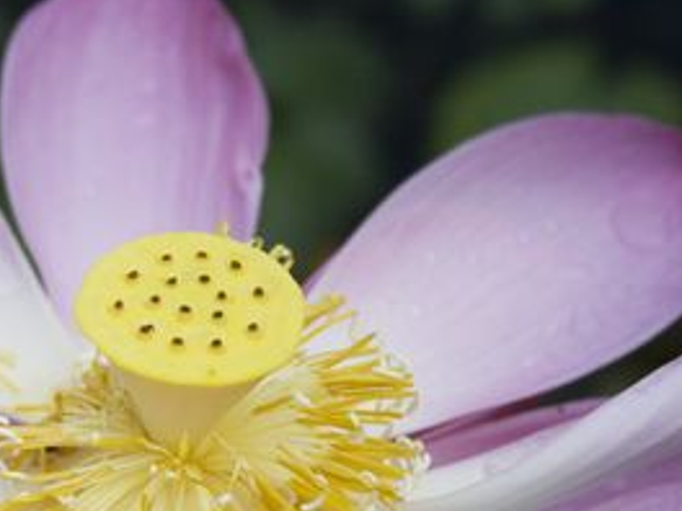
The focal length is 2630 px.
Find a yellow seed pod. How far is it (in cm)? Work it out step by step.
Position in the image: (192, 308)
Edge pixels: (78, 300), (300, 316)
Size in pixels = √((300 - 78)² + (316 - 300)²) = 223 px
Actual size ≈ 3.1 cm
Distance = focal length × actual size / size in pixels = 2630 × 3.1 / 223 = 36.6 cm
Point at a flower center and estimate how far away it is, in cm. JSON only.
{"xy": [205, 450], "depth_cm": 37.6}
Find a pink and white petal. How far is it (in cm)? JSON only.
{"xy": [533, 254], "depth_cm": 39.8}
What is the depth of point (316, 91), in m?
0.568
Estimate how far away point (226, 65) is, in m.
0.416
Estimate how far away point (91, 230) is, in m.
0.407
